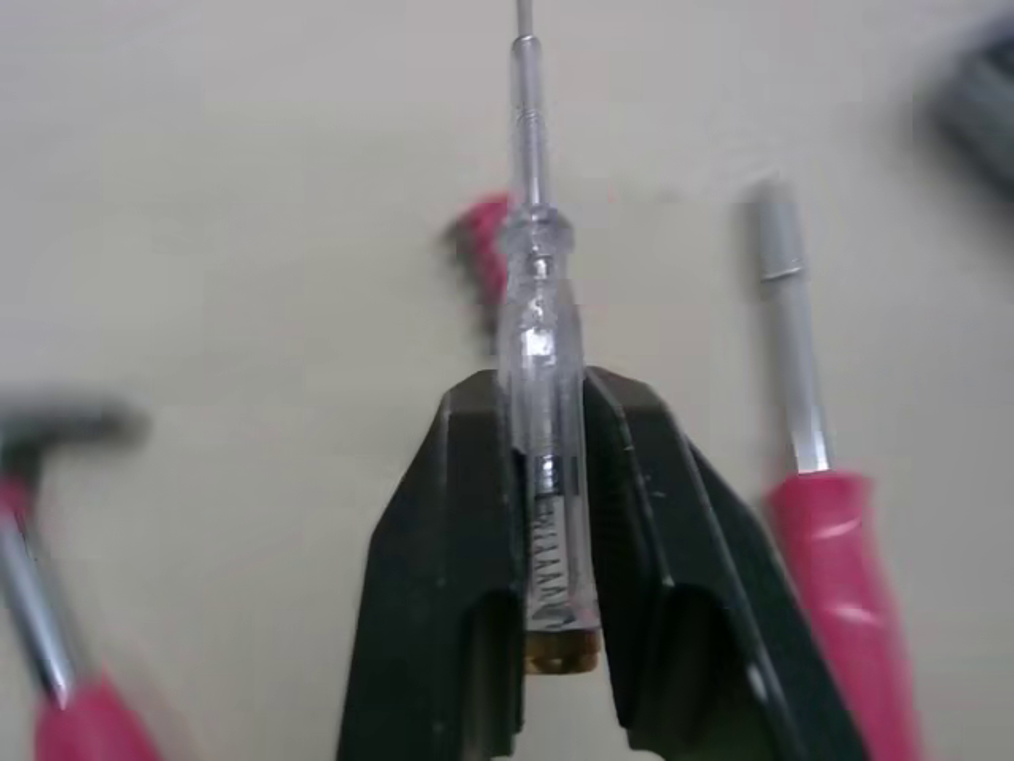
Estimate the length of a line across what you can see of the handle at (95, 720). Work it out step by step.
Physical span ≈ 2.2 cm
Opposite edges: (38, 720), (138, 720)
Apparent span = 138 - 38 = 100 px
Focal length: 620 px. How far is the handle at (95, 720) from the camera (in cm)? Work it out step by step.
Distance from the camera = focal length · physical span / apparent span = 620 · 2.2 / 100 = 13.6 cm
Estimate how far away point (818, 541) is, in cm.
13.5
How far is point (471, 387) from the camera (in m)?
0.089
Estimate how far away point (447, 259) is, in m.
0.174
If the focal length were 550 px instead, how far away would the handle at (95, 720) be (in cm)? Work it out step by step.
Distance from the camera = focal length · physical span / apparent span = 550 · 2.2 / 100 = 12.1 cm
